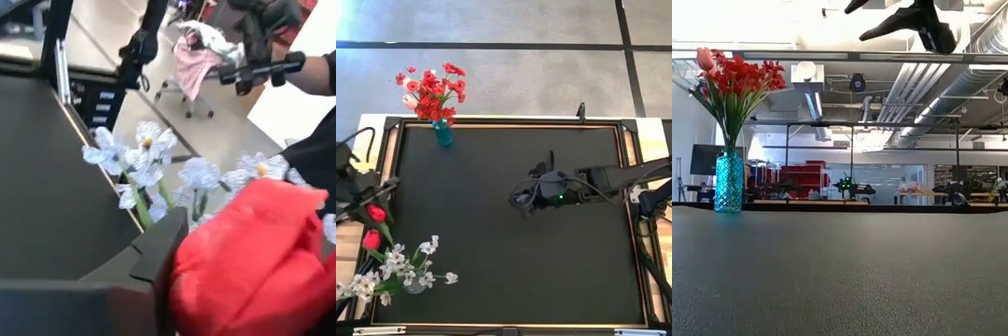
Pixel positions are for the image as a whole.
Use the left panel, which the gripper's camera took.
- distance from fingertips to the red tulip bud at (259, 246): 1.6 inches
